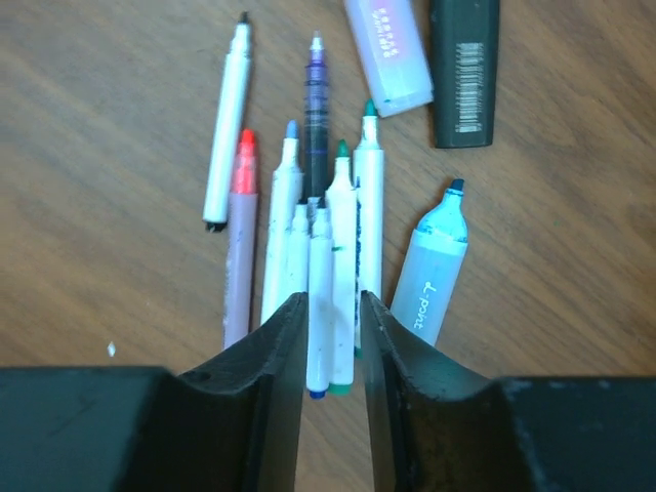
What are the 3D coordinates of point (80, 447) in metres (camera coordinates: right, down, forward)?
(-0.020, 0.015, 0.031)

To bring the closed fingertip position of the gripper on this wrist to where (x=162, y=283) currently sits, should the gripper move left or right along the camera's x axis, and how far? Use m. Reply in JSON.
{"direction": "left", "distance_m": 0.078}

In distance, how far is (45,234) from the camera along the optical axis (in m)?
0.177

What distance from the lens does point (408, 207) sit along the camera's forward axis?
0.177m

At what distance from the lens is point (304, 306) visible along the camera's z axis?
135 millimetres

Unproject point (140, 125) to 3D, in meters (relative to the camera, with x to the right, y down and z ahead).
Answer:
(-0.082, -0.053, 0.168)

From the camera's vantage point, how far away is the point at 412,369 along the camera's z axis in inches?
3.11

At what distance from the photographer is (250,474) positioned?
66 mm

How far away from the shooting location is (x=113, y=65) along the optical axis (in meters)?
0.163

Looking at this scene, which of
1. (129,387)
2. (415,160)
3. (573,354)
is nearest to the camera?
(129,387)

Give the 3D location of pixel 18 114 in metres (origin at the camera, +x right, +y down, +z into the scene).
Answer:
(-0.133, -0.058, 0.166)

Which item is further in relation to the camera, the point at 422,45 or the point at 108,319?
the point at 108,319

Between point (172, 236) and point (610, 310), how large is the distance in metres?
0.205

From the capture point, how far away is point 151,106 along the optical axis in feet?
0.547

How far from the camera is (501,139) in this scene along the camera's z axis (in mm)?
171

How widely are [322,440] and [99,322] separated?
121 mm

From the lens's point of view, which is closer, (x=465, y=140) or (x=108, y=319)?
(x=465, y=140)

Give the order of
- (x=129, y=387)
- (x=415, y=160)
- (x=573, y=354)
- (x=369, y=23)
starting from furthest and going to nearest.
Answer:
(x=573, y=354)
(x=415, y=160)
(x=369, y=23)
(x=129, y=387)

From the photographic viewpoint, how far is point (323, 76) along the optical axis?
0.523 ft

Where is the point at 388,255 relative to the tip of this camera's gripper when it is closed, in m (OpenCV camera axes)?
(0.025, -0.016, 0.032)

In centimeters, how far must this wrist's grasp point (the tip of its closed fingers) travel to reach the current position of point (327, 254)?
2.4

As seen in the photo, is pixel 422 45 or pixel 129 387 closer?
pixel 129 387

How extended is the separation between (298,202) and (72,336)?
12.6cm

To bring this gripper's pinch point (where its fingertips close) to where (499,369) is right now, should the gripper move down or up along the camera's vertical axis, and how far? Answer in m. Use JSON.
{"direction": "down", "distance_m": 0.039}

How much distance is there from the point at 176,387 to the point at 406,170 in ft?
0.493

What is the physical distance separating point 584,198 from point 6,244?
258mm

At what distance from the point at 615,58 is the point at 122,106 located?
0.675ft
